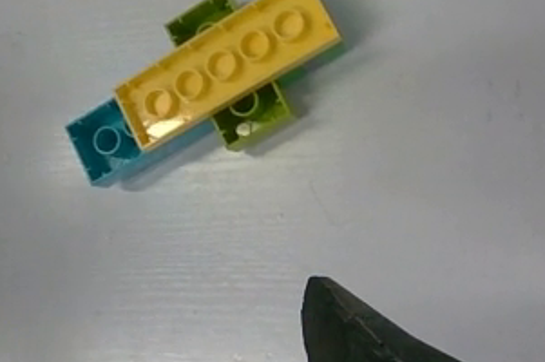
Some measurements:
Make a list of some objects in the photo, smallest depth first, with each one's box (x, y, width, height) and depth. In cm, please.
green toy brick: [214, 81, 79, 69], 31.1 cm
blue toy brick: [67, 100, 78, 86], 33.1 cm

